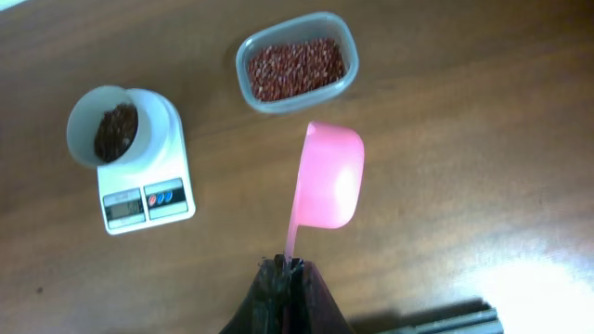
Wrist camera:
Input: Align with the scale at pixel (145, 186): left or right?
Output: left
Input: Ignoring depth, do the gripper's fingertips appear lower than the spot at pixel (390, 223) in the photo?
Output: yes
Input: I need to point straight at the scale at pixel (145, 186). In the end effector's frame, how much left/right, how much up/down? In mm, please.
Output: 237 millimeters to the left and 153 millimeters down
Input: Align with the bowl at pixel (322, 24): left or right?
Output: right
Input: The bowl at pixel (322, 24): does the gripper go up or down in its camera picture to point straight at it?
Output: up
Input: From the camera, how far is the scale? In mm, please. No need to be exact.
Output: 472 millimeters
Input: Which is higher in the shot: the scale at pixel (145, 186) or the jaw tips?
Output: the scale at pixel (145, 186)
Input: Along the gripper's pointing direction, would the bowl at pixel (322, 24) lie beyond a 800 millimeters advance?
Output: no
